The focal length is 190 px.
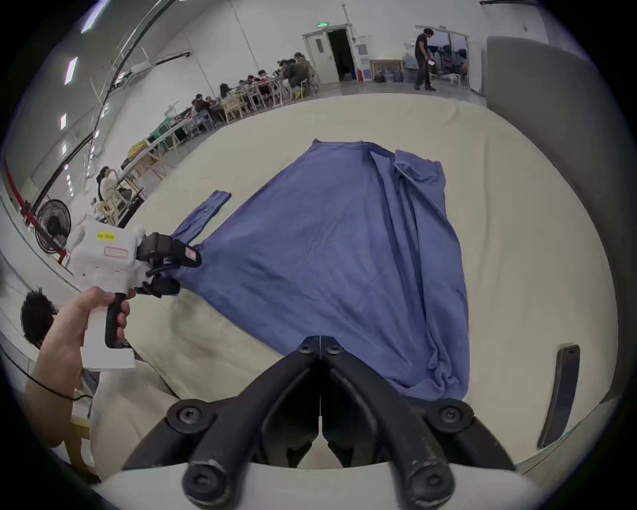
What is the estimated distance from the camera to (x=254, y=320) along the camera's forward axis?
23.2cm

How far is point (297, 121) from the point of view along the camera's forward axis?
2.248 feet

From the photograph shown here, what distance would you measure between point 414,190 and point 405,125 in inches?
14.60

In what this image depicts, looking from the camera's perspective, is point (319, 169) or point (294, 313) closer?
point (294, 313)

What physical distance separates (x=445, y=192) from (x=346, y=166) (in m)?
0.207

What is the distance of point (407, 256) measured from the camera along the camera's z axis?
22.9 cm

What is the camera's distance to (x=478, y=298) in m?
0.177

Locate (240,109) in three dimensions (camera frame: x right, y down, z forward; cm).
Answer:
(-209.0, -387.7, 375.2)

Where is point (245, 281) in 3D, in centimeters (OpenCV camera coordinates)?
(-11.0, 4.0, 26.7)

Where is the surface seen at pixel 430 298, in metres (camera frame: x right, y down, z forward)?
(0.130, 0.051, 0.191)

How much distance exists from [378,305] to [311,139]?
0.519m

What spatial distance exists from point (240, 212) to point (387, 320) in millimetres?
343

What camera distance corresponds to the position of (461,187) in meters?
0.274

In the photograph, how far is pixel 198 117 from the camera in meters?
3.954

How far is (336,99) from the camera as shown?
0.844 metres

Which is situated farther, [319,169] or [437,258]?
[319,169]

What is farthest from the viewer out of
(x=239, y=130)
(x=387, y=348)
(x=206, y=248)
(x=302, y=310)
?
(x=239, y=130)

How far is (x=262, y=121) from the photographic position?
86.1cm

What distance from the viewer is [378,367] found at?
6.74 inches

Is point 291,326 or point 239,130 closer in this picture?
point 291,326

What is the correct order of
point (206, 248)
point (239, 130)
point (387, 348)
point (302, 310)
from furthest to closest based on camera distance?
point (239, 130) > point (206, 248) > point (302, 310) > point (387, 348)

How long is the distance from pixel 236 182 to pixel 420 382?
0.569 meters

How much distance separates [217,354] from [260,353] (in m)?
0.073
